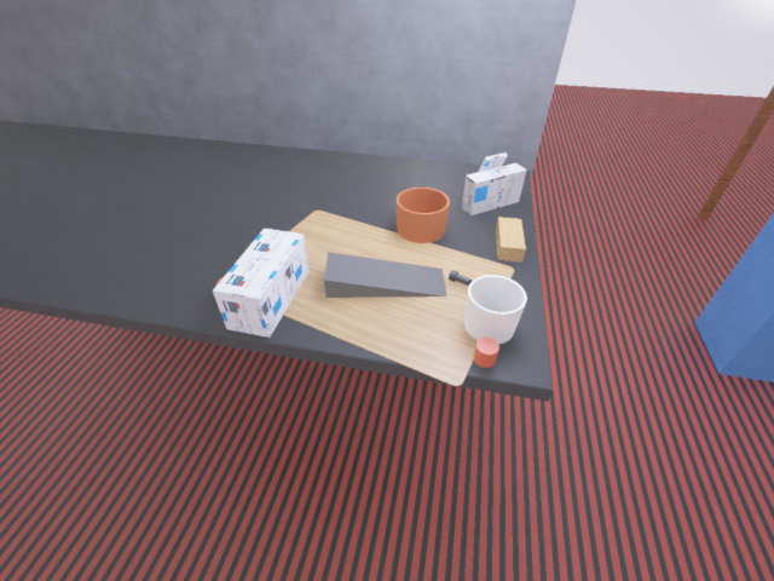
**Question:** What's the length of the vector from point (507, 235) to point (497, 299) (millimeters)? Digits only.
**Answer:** 178

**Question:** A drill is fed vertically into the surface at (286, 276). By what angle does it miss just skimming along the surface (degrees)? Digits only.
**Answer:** 0

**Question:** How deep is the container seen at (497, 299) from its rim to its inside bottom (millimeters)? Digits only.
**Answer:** 63

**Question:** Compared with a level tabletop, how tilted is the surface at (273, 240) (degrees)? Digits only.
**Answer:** 0

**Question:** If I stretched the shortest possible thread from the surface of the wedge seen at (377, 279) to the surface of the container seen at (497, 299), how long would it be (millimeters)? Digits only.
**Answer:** 50

